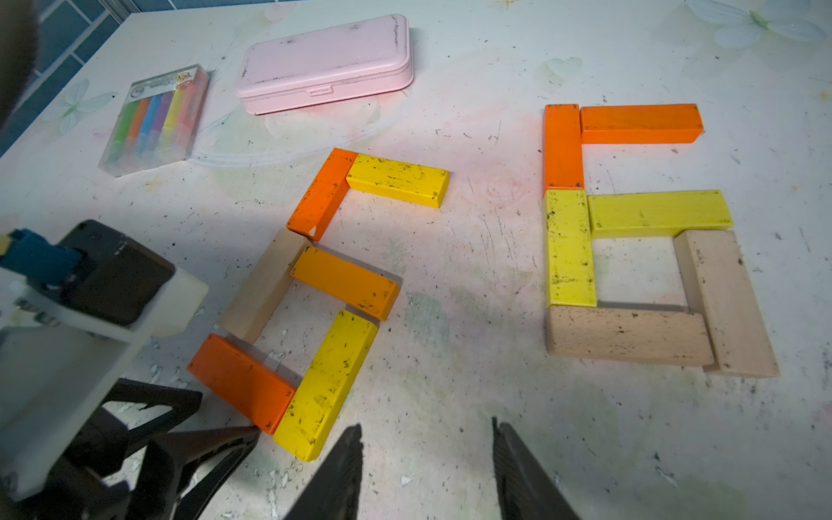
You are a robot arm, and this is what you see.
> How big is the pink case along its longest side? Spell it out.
Twenty centimetres
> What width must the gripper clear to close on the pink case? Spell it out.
Nine centimetres
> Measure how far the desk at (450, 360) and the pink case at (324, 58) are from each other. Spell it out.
Thirty-two centimetres
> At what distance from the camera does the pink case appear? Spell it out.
Thirty-two centimetres
